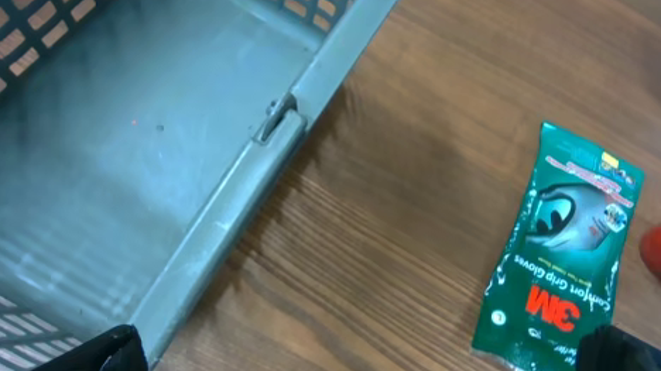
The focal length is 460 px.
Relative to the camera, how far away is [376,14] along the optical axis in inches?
8.43

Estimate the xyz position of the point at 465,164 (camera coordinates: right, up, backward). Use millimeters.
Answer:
(152, 24, -506)

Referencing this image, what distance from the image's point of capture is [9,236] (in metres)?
0.396

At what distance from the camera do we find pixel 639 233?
0.514m

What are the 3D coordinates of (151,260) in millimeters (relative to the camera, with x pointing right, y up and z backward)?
(-152, -64, -404)

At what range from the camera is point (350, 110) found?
0.507 meters

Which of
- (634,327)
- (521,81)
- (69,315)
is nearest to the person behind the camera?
(69,315)

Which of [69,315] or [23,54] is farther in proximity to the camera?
[23,54]

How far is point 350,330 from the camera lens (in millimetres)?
426

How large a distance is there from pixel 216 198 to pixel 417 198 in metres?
0.347

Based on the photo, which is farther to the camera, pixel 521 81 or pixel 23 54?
pixel 521 81

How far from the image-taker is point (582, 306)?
45.0 centimetres

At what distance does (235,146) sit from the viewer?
452mm

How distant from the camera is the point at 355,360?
41.6 centimetres

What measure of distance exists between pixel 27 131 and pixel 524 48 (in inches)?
22.12

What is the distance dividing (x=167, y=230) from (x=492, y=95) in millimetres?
395

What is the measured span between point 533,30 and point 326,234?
0.405 m

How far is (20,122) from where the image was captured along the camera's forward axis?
0.429 m

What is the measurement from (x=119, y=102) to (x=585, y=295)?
50.2cm

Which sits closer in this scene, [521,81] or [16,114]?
[16,114]

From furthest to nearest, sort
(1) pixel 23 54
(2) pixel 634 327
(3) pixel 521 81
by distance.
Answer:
(3) pixel 521 81
(2) pixel 634 327
(1) pixel 23 54

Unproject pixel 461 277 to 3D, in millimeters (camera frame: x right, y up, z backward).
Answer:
(134, -94, -460)

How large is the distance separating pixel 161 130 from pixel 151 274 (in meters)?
0.136
